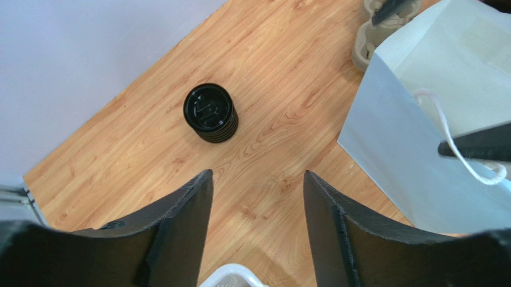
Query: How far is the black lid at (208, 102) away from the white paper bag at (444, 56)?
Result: ~359 mm
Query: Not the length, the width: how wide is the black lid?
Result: ~88 mm
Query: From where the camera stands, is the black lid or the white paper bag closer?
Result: the white paper bag
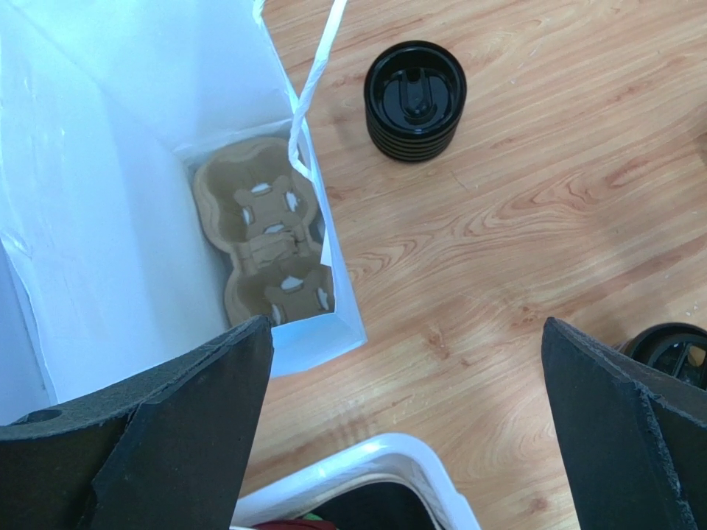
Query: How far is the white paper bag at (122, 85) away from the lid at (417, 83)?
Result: ~235 mm
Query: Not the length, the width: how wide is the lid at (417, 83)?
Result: ~88 mm
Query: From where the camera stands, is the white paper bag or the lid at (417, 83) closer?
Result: the white paper bag
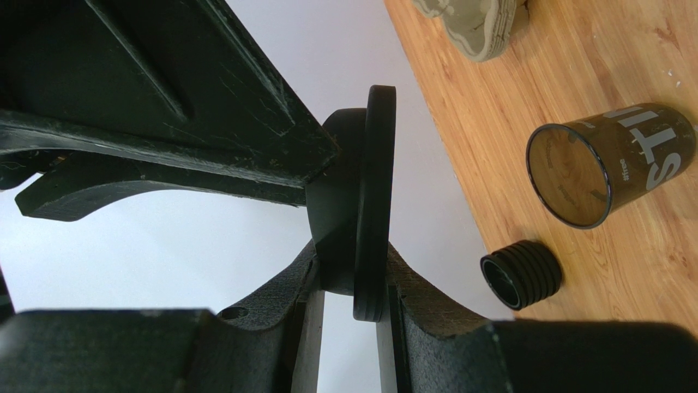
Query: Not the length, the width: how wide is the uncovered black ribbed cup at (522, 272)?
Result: ~106 mm
